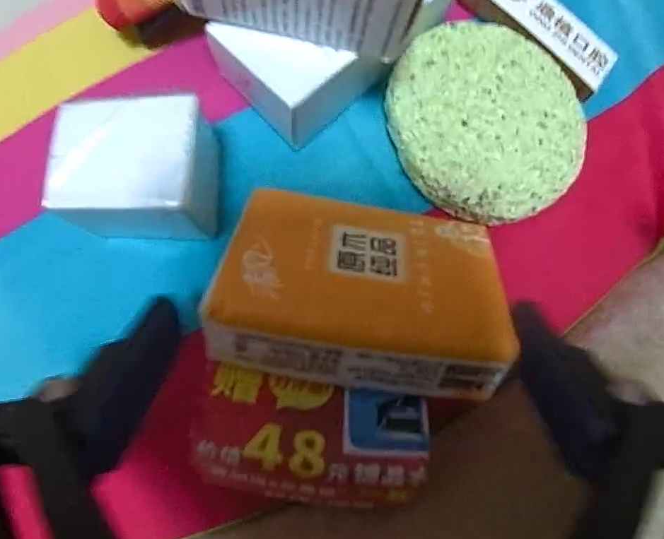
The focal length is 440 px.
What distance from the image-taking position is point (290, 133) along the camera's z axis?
0.438 ft

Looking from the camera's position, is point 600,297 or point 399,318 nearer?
point 399,318

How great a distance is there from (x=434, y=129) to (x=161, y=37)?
115mm

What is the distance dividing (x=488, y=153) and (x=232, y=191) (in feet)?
0.290

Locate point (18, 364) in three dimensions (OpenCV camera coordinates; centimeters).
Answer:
(-11.7, 4.3, 13.2)

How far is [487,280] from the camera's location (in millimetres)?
109

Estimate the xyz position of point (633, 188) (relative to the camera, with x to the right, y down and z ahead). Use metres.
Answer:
(0.130, -0.029, 0.154)

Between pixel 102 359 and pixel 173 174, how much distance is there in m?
0.051

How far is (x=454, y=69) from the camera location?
0.139 m

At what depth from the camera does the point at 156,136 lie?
0.106 metres

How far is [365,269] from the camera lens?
10.6 cm

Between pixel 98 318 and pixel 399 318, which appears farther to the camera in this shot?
pixel 98 318

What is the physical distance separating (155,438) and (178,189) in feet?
0.285

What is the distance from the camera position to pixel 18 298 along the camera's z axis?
0.135 metres

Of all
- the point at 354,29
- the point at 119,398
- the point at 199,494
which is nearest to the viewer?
the point at 119,398

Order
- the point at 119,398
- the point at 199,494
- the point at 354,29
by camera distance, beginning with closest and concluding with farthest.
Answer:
the point at 119,398, the point at 354,29, the point at 199,494

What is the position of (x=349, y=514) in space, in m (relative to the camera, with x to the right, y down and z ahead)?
(0.005, 0.086, 0.135)

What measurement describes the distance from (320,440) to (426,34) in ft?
0.454

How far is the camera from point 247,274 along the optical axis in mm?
101

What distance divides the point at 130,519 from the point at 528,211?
18.0 centimetres

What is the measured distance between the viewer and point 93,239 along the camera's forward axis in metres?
0.140

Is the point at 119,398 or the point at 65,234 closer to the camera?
the point at 119,398

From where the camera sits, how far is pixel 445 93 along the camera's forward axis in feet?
0.454
